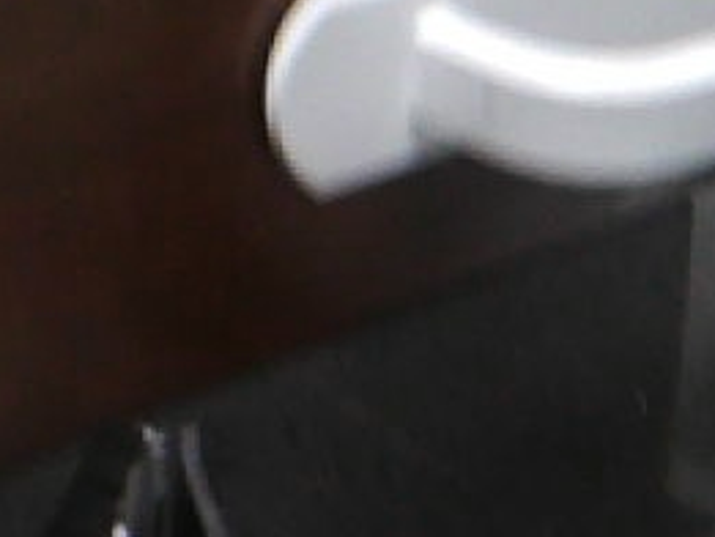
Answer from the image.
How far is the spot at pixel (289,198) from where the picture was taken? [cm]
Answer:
18cm
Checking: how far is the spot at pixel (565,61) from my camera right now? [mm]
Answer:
166mm
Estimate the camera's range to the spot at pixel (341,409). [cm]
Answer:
37cm
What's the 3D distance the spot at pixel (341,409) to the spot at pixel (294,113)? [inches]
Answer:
8in
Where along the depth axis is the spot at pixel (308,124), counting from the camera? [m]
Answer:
0.17m
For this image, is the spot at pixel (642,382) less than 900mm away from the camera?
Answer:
Yes
